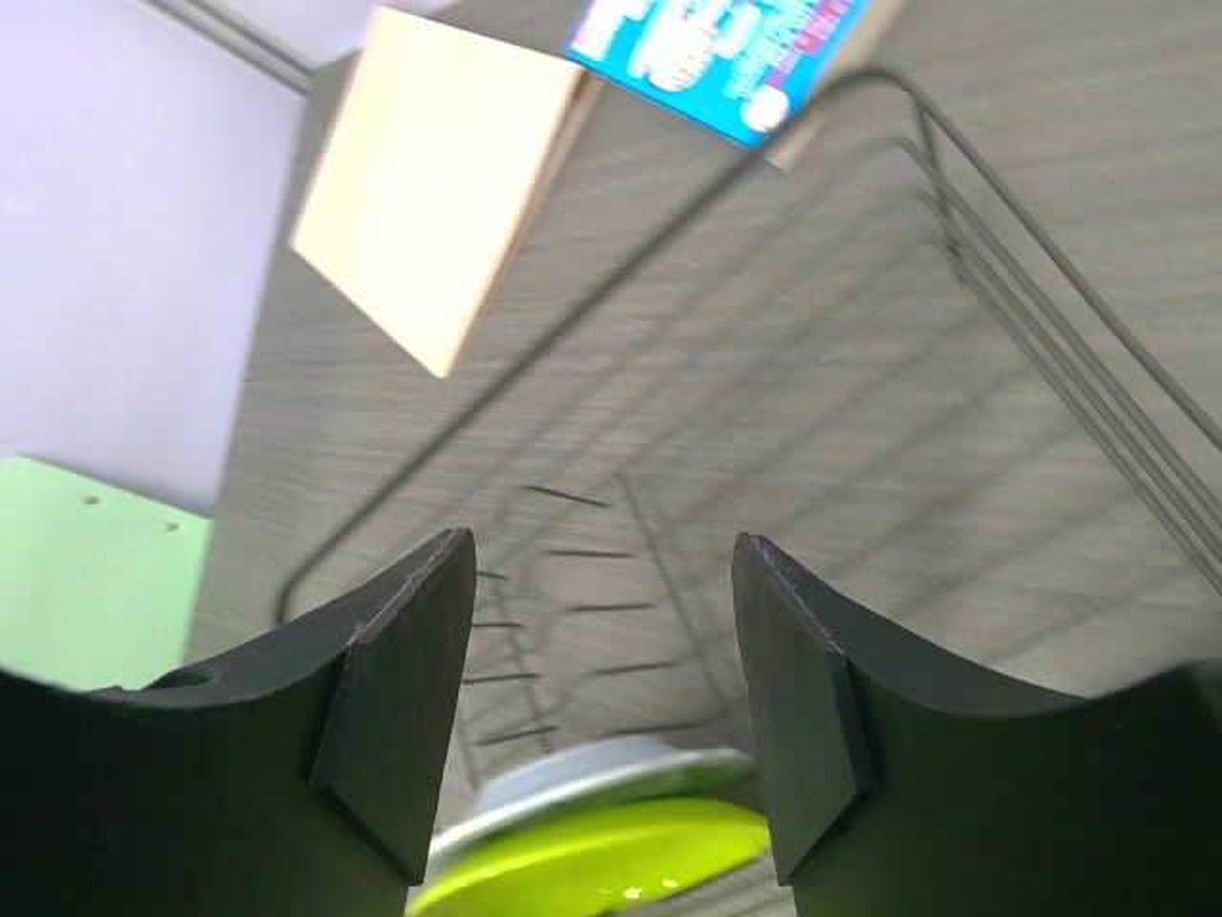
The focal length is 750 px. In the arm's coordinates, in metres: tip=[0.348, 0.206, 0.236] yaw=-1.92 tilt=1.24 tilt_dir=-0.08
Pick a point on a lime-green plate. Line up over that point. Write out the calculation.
Lime-green plate: pixel (537, 860)
Spot straight below the gripper: (926, 614)
Error right in the picture ≈ -0.091 m
Error up in the picture ≈ -0.083 m
Picture right, in the arm's axes = (cos(yaw), sin(yaw)) = (cos(-1.92), sin(-1.92)) = (-0.342, -0.940)
Picture up, in the arm's axes = (-sin(yaw), cos(yaw)) = (0.940, -0.342)
Move = error right * picture right + error up * picture up = -0.091 * (-0.342, -0.940) + (-0.083) * (0.940, -0.342) = (-0.047, 0.114) m
New position = tip + move = (0.348, 0.206) + (-0.047, 0.114) = (0.301, 0.320) m
Distance to move = sqrt((-0.047)^2 + 0.114^2) = 0.123 m
Lined up to begin with (within 0.02 m)? 0.123 >= 0.02, so no
